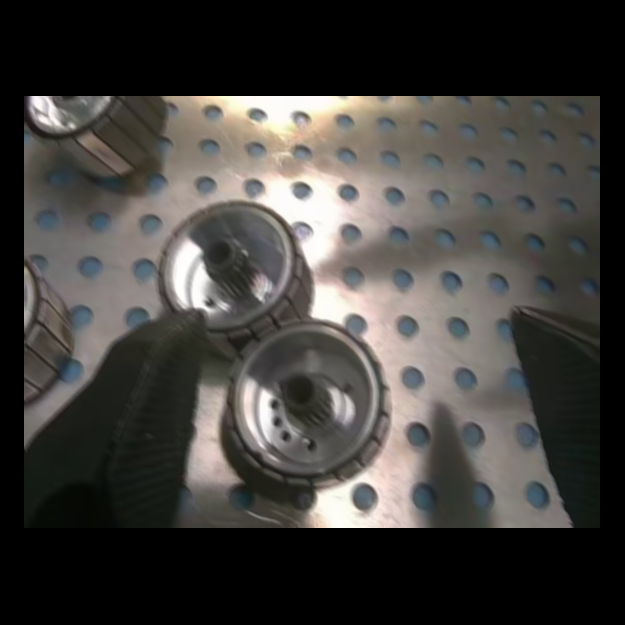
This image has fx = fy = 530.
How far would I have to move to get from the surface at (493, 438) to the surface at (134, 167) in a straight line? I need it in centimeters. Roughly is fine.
13 centimeters.
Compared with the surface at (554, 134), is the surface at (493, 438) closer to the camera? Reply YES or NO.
YES.
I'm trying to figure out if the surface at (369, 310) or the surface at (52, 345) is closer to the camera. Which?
The surface at (52, 345).
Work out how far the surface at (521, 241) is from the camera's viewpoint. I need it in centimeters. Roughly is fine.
16 centimeters.
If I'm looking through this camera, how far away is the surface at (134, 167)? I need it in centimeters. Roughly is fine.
16 centimeters.
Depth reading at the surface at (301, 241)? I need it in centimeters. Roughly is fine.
15 centimeters.
